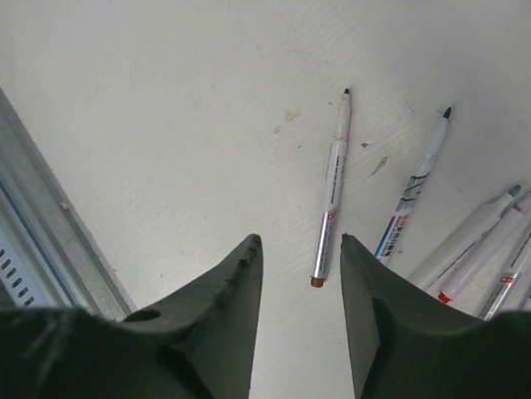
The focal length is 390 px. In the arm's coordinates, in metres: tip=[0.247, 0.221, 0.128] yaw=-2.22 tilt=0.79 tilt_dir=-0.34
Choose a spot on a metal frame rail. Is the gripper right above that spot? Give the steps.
Metal frame rail: at (32, 216)
Going straight down, the gripper lands at: (352, 202)
Offset right in the image ≈ -0.293 m
Offset up in the image ≈ -0.028 m
Image right, in the arm's axes = (cos(yaw), sin(yaw)) = (cos(-2.22), sin(-2.22)) = (-0.605, -0.797)
Image up, in the arm's axes = (-sin(yaw), cos(yaw)) = (0.797, -0.605)
Move = offset right * image right + offset up * image up = -0.293 * (-0.605, -0.797) + (-0.028) * (0.797, -0.605) = (0.155, 0.250) m
Target = tip + move = (0.247, 0.221) + (0.155, 0.250) = (0.402, 0.471) m
Distance to move = sqrt(0.155^2 + 0.250^2) = 0.294 m
Lined up (within 0.02 m)? 0.294 >= 0.02, so no
